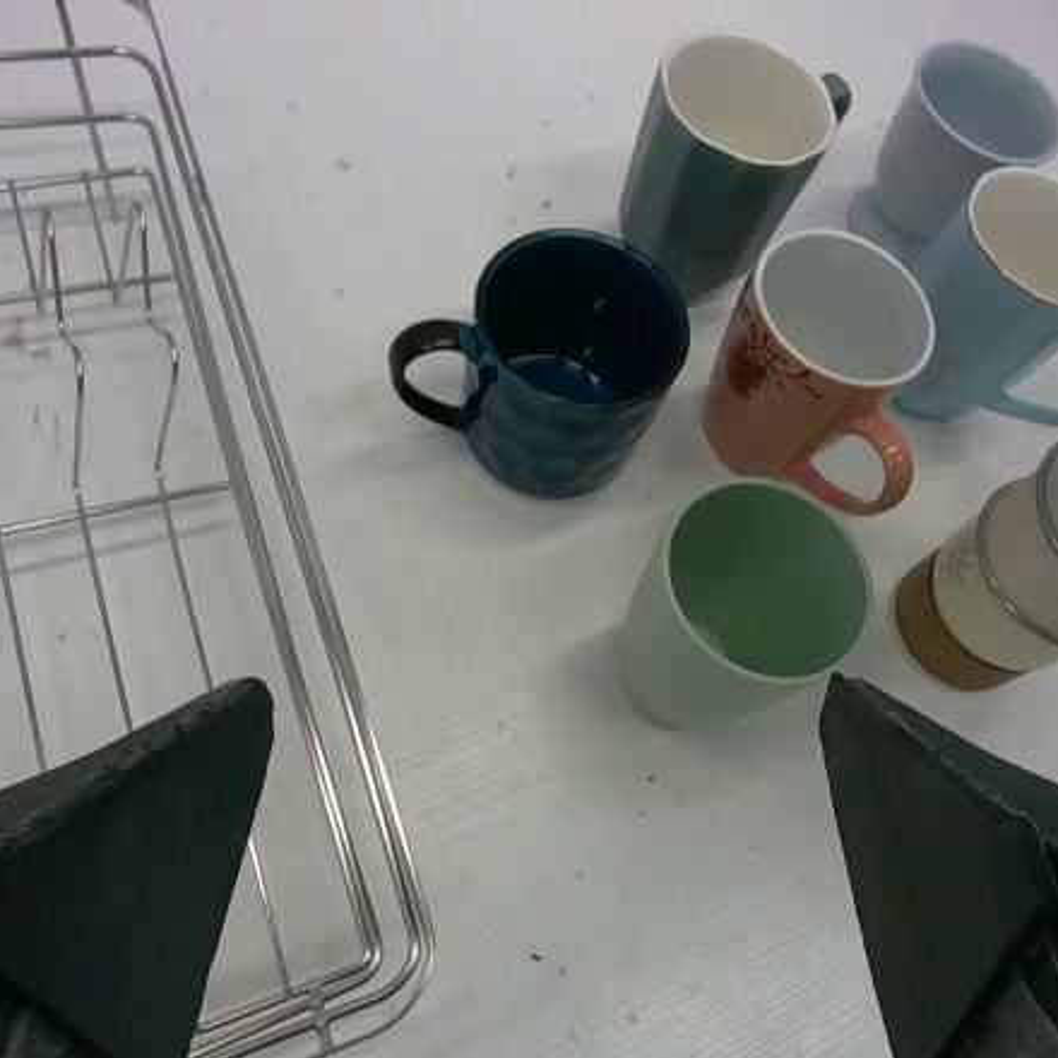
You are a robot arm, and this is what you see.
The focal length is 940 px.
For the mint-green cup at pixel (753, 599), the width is 10.4 cm.
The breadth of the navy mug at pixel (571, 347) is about 8.7 cm.
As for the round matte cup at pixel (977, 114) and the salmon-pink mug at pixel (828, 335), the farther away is the round matte cup.
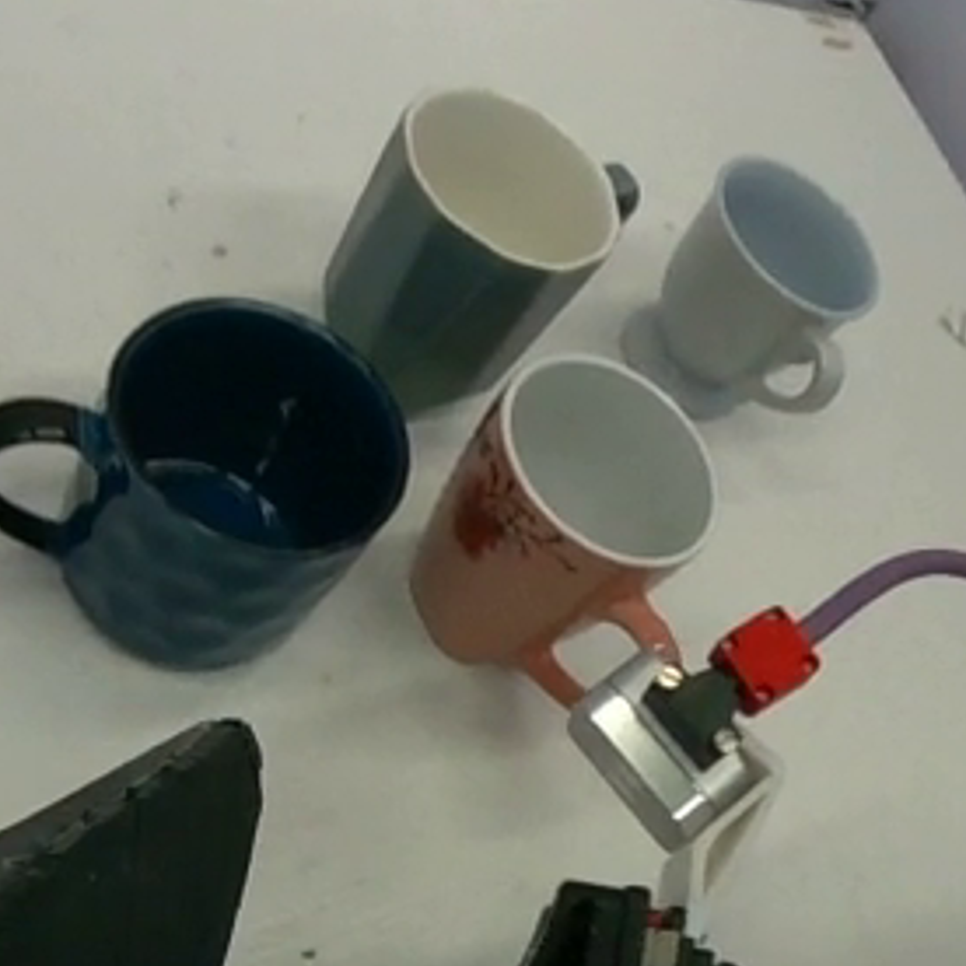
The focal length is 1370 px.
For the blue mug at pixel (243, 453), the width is 10.9 cm.
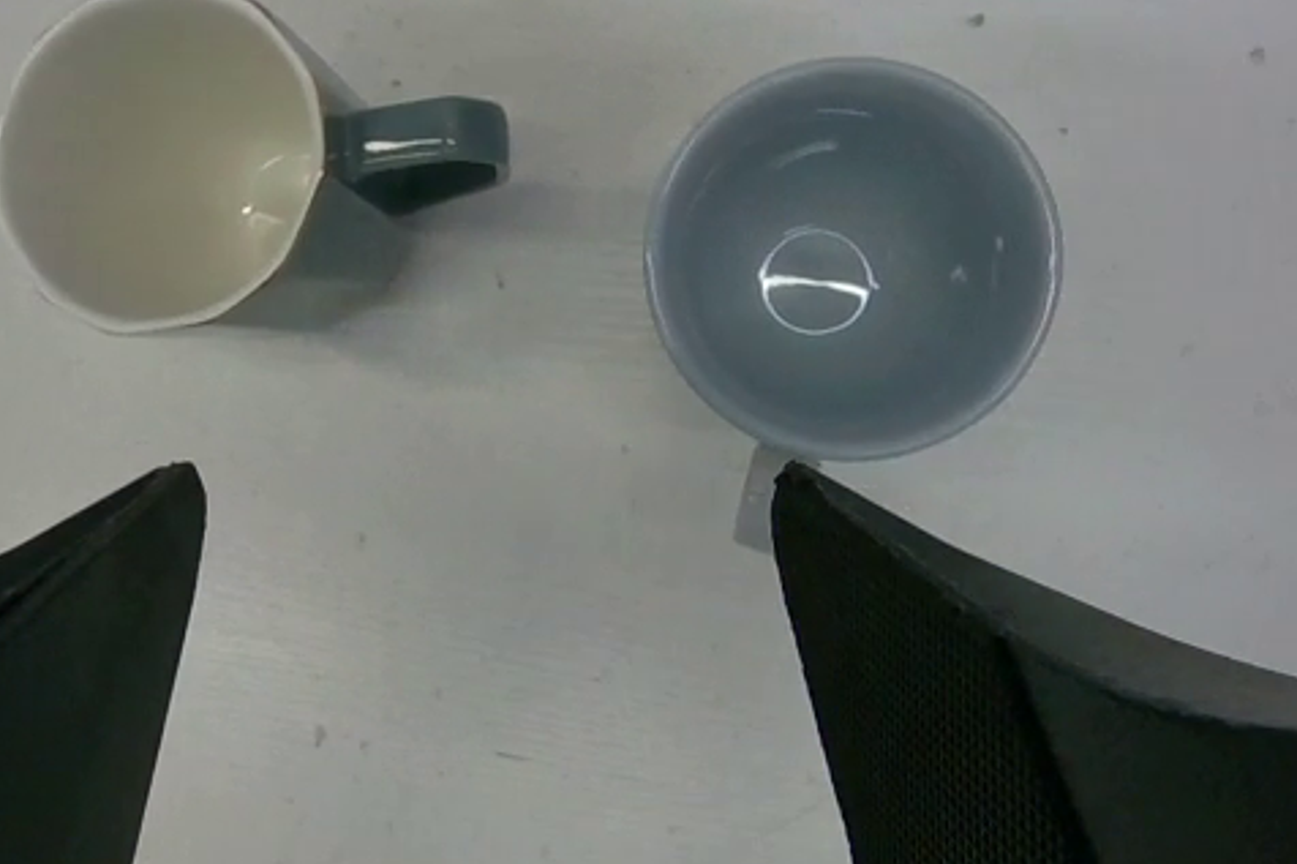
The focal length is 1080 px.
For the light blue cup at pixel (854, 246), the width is 8.5 cm.
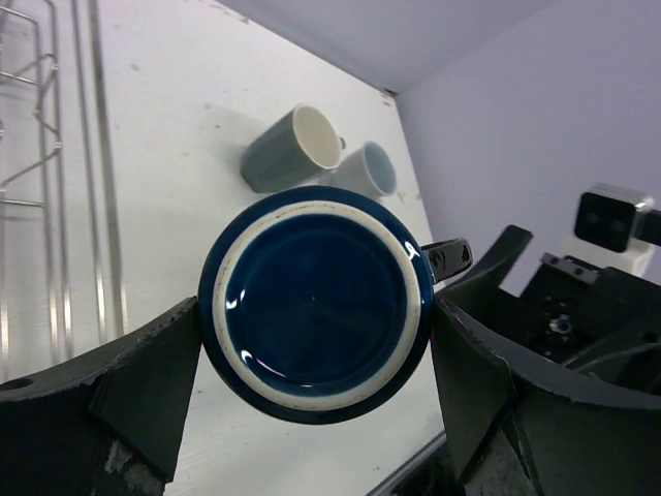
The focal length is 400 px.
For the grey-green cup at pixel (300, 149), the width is 7.4 cm.
